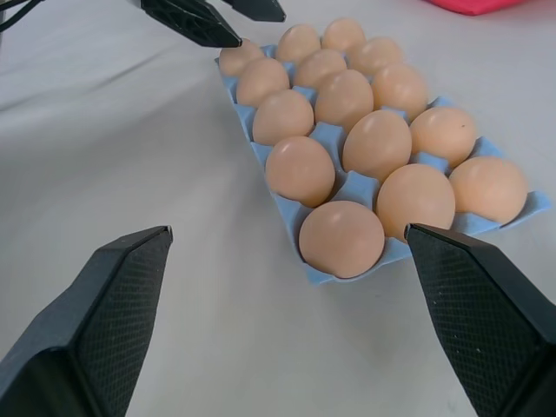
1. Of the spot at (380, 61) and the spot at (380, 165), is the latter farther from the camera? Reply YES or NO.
NO
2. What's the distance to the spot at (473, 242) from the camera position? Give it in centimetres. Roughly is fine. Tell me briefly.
Roughly 8 centimetres from the viewpoint.
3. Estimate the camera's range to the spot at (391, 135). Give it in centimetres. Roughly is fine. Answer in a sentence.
It's about 19 centimetres away.
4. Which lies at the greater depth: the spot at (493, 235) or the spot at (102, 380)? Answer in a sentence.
The spot at (493, 235), it's more distant.
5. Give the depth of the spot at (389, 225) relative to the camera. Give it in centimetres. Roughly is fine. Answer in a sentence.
The camera is 17 centimetres from the spot at (389, 225).
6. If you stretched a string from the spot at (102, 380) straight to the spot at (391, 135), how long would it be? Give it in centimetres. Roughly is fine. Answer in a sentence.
The distance is about 18 centimetres.
